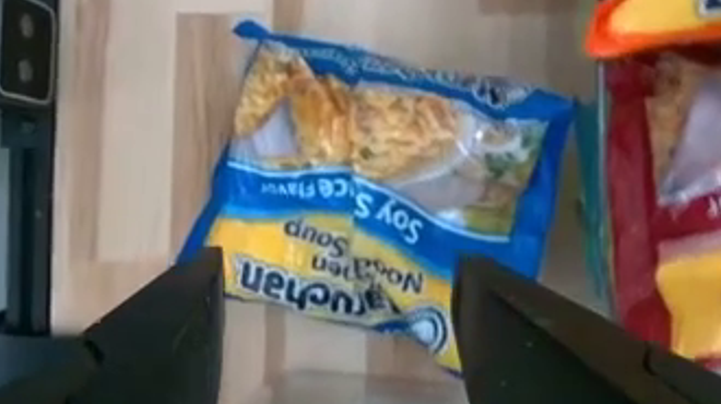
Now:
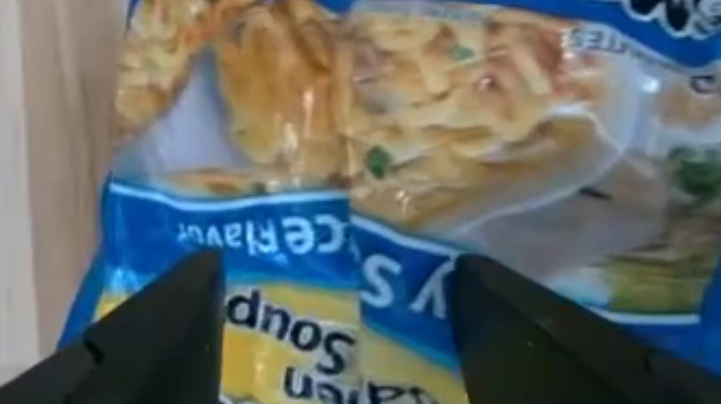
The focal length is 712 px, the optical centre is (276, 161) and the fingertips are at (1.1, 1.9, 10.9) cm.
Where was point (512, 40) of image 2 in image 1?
[425, 105]
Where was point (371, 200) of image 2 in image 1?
[362, 170]
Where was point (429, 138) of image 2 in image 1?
[388, 144]
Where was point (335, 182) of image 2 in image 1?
[345, 162]
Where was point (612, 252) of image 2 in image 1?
[467, 202]
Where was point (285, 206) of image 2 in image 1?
[319, 174]
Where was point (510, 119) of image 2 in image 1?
[421, 137]
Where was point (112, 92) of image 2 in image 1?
[232, 116]
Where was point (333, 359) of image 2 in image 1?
[337, 250]
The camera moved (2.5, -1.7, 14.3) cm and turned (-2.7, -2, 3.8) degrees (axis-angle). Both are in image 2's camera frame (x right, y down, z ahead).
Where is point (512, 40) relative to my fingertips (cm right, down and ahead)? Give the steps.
Same point in image 1: (425, 105)
Lens distortion: small
Corrected for the turn = (425, 105) rotated by (2.7, 2, -3.8) degrees = (447, 60)
Shift in x = 447 - 512 = -65 px
Pixels from centre = 447 - 276 = 171 px
Depth = (focal length * move right - pixels from centre * move ahead) / shift = (712 * 2.5 - 171 * 14.3) / (-65) = (1780 - 2445.3) / (-65) = -665.3 / (-65) = 10.2 cm
Right of the camera = (x - centre x) * depth / focal length = (512 - 276) * 10.2 / 712 = 3.4 cm
Down from the camera = (y - centre y) * depth / focal length = (40 - 161) * 10.2 / 712 = -1.7 cm
From the fingertips = (right, down, depth) - fingertips = (3.4, -1.7, 10.2) - (1.1, 1.9, 10.9) = (2.3, -3.6, -0.7) cm
Is that point where the fingertips would close? no
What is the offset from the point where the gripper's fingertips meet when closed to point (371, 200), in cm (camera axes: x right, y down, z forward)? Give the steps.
Same point in image 1: (362, 170)
Lens distortion: small
Corrected for the turn = (362, 170) rotated by (2.7, 2, -3.8) degrees = (387, 130)
Shift in y = 130 - 200 = -70 px
Pixels from centre = 130 - 161 = -31 px
Depth = (focal length * move down - pixels from centre * move ahead) / shift = (712 * (-1.7) - (-31) * 14.3) / (-70) = (-1210.4 - (-443.3)) / (-70) = -767.1 / (-70) = 11.0 cm
Right of the camera = (x - centre x) * depth / focal length = (371 - 276) * 11.0 / 712 = 1.5 cm
Down from the camera = (y - centre y) * depth / focal length = (200 - 161) * 11.0 / 712 = 0.6 cm
From the fingertips = (right, down, depth) - fingertips = (1.5, 0.6, 11.0) - (1.1, 1.9, 10.9) = (0.4, -1.3, 0.1) cm
Is that point where the fingertips would close? maybe
